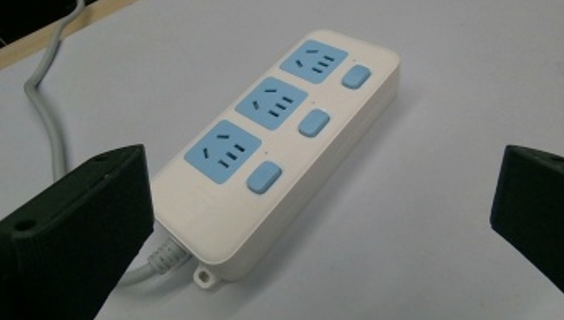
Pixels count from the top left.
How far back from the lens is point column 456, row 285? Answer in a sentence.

From the viewpoint of this photo, point column 456, row 285 is 6.3in away.

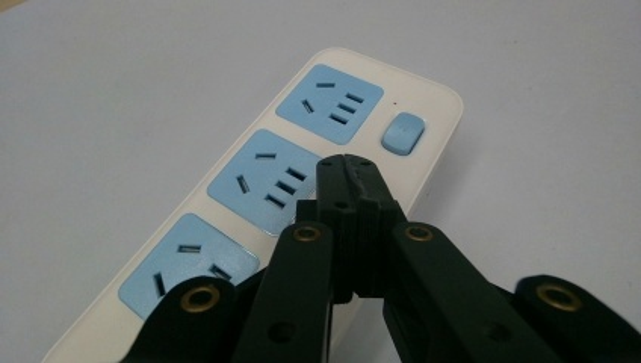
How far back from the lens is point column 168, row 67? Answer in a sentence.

From the viewpoint of this photo, point column 168, row 67 is 7.7in away.

